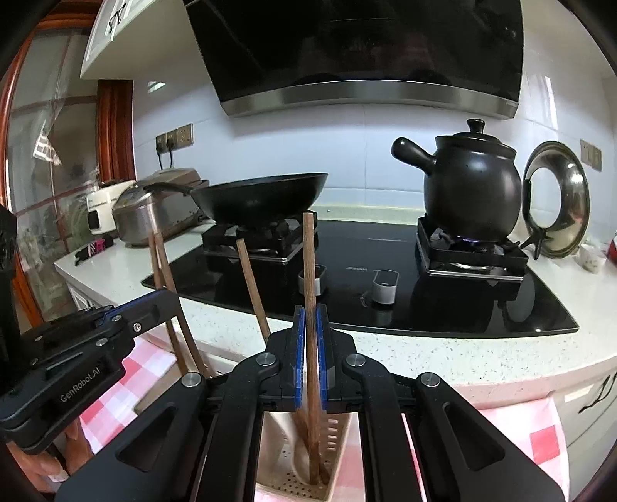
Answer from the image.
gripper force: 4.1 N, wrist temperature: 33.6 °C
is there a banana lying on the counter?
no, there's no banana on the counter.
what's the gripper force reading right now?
the gripper force reads 4.1 N.
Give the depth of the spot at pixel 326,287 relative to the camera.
roughly 366 mm
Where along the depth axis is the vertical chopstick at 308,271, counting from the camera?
roughly 128 mm
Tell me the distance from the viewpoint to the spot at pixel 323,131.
roughly 681 mm
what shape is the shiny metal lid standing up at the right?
it's round.
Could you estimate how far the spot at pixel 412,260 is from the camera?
roughly 432 mm
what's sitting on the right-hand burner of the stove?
it's a dark pot with a lid and a side handle.
